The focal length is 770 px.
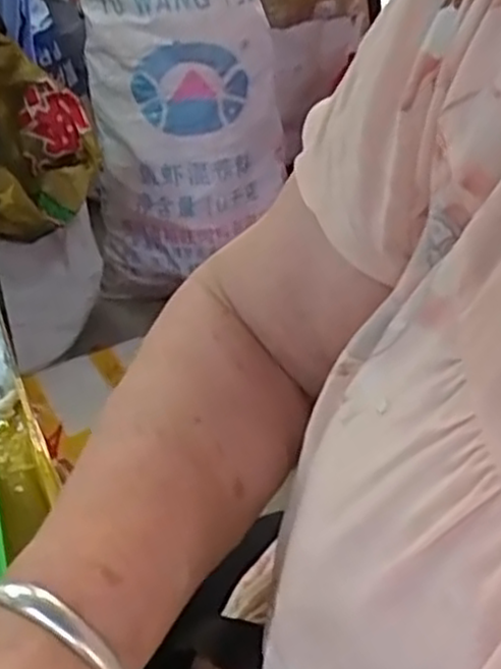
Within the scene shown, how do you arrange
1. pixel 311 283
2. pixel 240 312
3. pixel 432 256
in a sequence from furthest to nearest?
pixel 240 312
pixel 311 283
pixel 432 256

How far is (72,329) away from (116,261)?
0.571 feet

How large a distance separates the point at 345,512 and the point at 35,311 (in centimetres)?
132.6

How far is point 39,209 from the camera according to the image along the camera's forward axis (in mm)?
1227

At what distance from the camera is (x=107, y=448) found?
0.967 ft

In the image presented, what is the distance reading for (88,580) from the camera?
0.783 feet

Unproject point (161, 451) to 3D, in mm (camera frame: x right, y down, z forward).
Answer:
(-34, 45, 295)

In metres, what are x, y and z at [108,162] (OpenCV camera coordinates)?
(-0.283, -0.343, 1.508)

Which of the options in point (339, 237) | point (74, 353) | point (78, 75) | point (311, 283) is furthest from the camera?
point (78, 75)

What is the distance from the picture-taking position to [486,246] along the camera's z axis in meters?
0.207

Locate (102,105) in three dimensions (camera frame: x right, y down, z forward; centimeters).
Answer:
(-28.0, -43.3, 142.6)

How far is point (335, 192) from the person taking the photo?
269 mm

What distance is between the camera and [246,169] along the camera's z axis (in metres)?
1.492

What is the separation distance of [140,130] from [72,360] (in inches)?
18.19

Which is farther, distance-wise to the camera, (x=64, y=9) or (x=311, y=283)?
(x=64, y=9)

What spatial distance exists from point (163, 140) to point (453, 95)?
4.167ft

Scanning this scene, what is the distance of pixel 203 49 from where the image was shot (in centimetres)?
133.9

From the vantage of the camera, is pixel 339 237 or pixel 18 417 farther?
pixel 18 417

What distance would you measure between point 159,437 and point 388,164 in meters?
0.135

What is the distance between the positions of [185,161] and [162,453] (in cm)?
121.3

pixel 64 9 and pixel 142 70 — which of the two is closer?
pixel 142 70

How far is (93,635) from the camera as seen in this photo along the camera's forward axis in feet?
0.774

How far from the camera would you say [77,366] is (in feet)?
4.841
